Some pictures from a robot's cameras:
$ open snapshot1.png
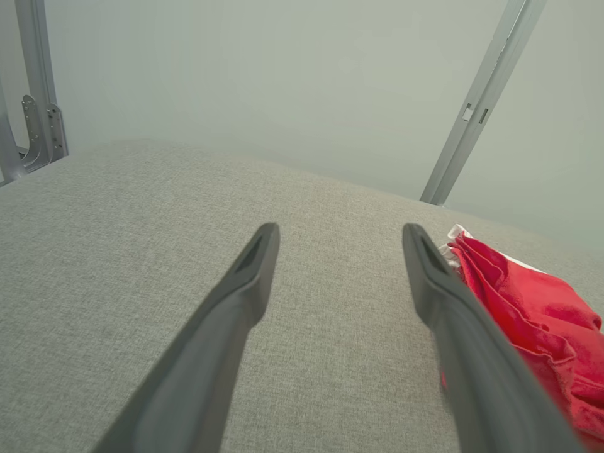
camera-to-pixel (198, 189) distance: 14 inches
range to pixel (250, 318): 3 inches
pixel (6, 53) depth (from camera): 25 inches
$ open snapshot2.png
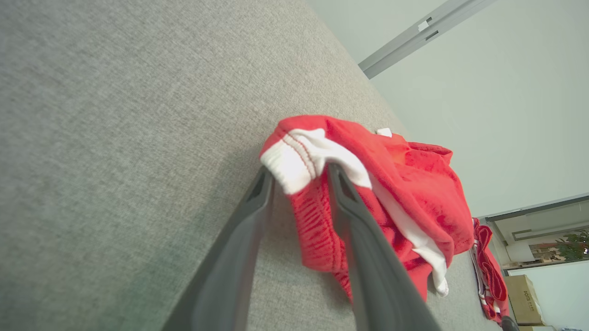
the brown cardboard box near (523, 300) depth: 101 inches
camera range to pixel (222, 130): 5 inches
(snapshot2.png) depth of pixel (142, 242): 3 inches
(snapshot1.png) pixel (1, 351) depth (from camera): 7 inches
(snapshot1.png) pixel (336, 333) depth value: 9 inches
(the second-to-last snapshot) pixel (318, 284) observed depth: 10 inches
